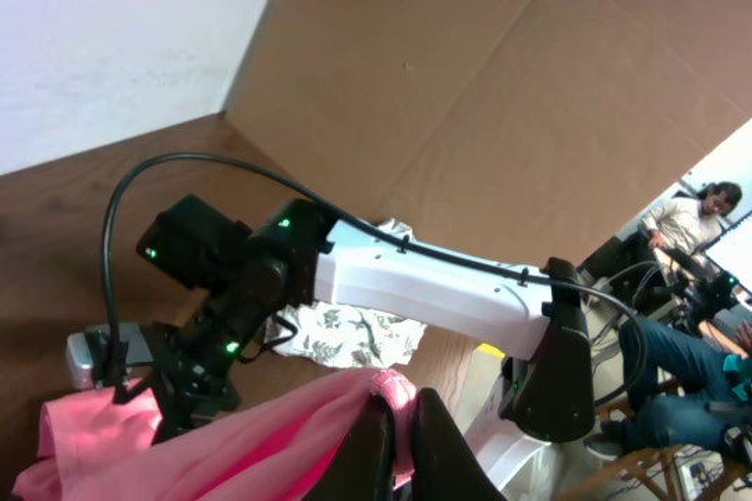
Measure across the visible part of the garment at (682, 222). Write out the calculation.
True span ≈ 32.4 cm
Edge pixels: (664, 240), (701, 206)
Span in the image = √((701 − 664)² + (240 − 206)²) = 50 px
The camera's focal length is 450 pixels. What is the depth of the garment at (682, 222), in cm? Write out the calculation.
Depth = focal length × true span ÷ span in the image = 450 × 32.4 ÷ 50 = 291.6 cm
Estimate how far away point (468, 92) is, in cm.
85.3
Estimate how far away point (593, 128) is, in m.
0.808
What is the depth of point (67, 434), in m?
0.450
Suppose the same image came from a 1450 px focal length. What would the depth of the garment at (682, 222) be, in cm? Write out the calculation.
Depth = focal length × true span ÷ span in the image = 1450 × 32.4 ÷ 50 = 939.6 cm
